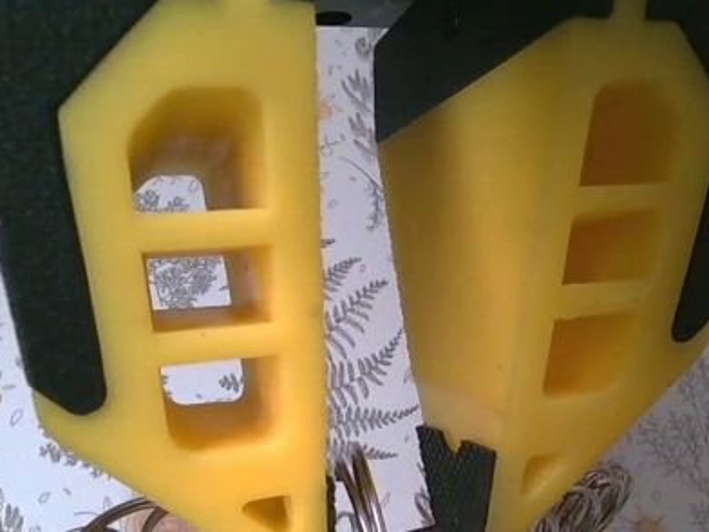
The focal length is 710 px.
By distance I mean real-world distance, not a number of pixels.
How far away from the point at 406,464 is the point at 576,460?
0.271 metres

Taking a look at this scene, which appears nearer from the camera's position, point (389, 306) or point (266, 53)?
point (266, 53)

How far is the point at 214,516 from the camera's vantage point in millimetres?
71

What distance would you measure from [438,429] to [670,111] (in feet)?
0.165

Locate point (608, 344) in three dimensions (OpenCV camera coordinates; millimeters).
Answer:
(30, 9, 82)

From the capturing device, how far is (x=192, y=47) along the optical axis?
0.190 feet

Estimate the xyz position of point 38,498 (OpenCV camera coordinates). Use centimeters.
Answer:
(-14.0, 10.3, 30.9)

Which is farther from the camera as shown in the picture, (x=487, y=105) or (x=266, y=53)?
(x=487, y=105)

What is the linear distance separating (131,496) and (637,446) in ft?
0.855

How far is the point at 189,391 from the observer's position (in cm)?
34.3

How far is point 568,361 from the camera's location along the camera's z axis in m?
0.086

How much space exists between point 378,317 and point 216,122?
12.45 inches

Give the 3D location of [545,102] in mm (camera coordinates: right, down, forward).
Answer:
(19, -16, 71)

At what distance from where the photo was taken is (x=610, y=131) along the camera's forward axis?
7.9 cm

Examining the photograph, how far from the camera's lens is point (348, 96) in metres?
0.448

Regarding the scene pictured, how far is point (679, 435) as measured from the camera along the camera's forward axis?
0.377 meters

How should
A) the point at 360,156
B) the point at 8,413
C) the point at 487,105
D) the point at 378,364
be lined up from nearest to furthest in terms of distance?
the point at 487,105, the point at 8,413, the point at 378,364, the point at 360,156

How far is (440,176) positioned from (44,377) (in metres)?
0.055

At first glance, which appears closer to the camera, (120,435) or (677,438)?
(120,435)

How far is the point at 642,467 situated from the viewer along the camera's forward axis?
14.31 inches

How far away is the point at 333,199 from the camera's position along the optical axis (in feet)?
1.343

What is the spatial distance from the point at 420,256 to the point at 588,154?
2.9cm

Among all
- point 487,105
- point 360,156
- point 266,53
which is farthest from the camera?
point 360,156
